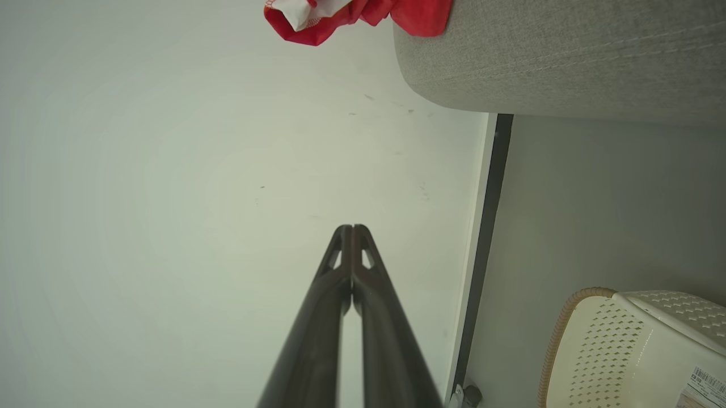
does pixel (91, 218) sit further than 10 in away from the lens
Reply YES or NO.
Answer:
YES
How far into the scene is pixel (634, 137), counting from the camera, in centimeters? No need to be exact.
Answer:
About 40 cm from the camera.
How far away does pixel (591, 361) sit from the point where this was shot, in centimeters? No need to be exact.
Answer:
It's about 42 cm away.
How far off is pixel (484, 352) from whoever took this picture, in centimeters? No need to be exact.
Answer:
Estimated at 84 cm.
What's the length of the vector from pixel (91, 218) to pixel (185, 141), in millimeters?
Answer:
About 287 mm apart.
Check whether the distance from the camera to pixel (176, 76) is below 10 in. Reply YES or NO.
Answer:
NO
